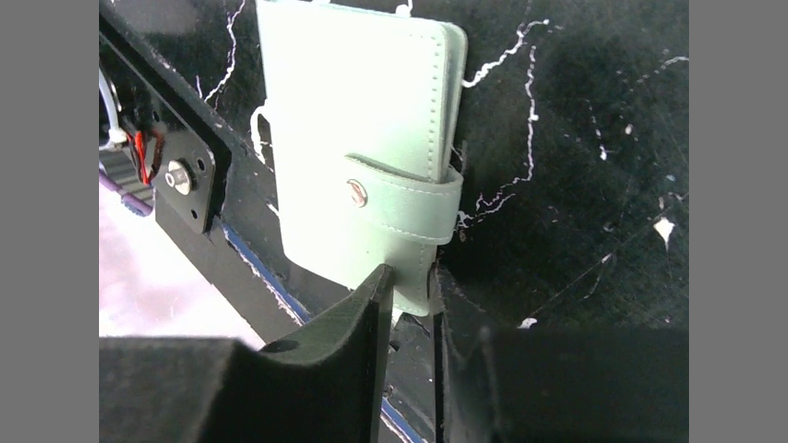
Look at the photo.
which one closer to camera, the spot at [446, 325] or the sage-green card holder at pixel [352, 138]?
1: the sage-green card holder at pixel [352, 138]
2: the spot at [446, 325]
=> 2
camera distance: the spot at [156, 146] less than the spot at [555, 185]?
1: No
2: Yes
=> 1
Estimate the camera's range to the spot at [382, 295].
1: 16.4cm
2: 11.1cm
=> 2
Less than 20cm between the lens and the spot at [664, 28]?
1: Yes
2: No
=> 1
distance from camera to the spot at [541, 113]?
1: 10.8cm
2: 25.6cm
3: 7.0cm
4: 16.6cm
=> 1
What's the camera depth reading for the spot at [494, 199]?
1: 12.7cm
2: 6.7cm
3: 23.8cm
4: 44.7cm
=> 1
